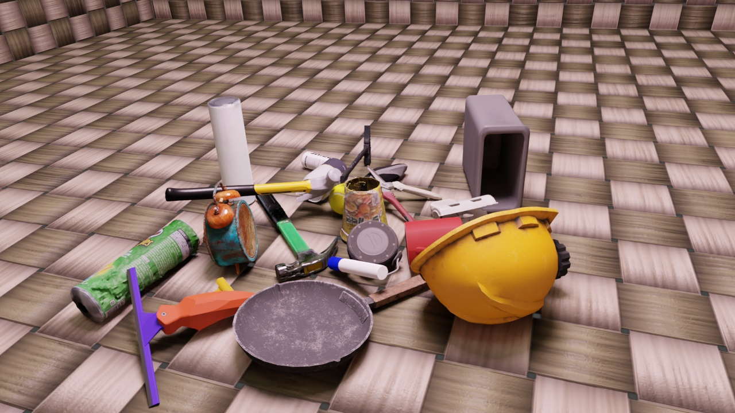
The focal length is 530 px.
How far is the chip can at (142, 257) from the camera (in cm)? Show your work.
Opposite edges: (78, 309), (195, 231)
Real span parallel to the image plane ~ 24.1 cm
Span in pixels = sqrt((195 - 78)**2 + (309 - 231)**2) = 141 px
Depth = focal length * real span / span in pixels = 530 * 24.1 / 141 = 90.6 cm
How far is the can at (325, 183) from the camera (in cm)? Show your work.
Opposite edges: (338, 158), (301, 201)
Real span parallel to the image plane ~ 12.6 cm
Span in pixels = sqrt((338 - 301)**2 + (201 - 158)**2) = 57 px
Depth = focal length * real span / span in pixels = 530 * 12.6 / 57 = 117.2 cm
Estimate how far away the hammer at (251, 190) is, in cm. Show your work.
Opposite edges: (167, 200), (339, 180)
Real span parallel to the image plane ~ 33.3 cm
Span in pixels = sqrt((339 - 167)**2 + (200 - 180)**2) = 173 px
Depth = focal length * real span / span in pixels = 530 * 33.3 / 173 = 102.0 cm
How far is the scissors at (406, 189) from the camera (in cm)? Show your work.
Opposite edges: (367, 168), (442, 199)
Real span parallel to the image plane ~ 17.0 cm
Span in pixels = sqrt((442 - 367)**2 + (199 - 168)**2) = 81 px
Depth = focal length * real span / span in pixels = 530 * 17.0 / 81 = 111.2 cm
